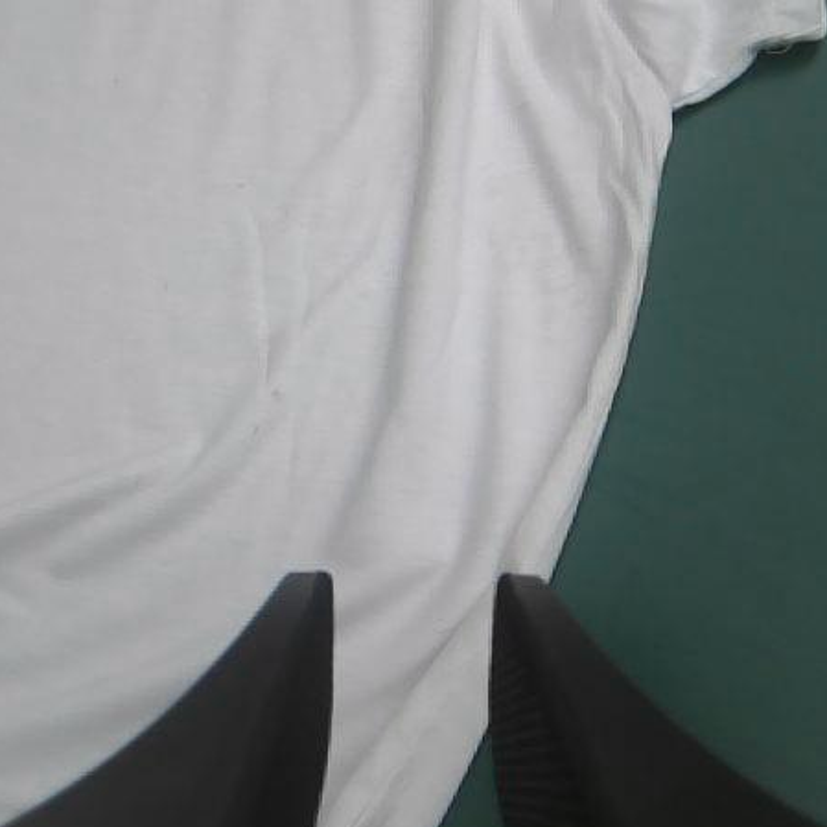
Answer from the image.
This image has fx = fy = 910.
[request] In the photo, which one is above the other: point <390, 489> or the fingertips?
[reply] Point <390, 489> appears above the fingertips in the photo.
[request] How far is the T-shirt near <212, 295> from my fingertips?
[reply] Something like 25.8 centimeters.
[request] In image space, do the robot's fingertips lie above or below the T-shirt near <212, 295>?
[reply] In the picture, the robot's fingertips are below the T-shirt near <212, 295>.
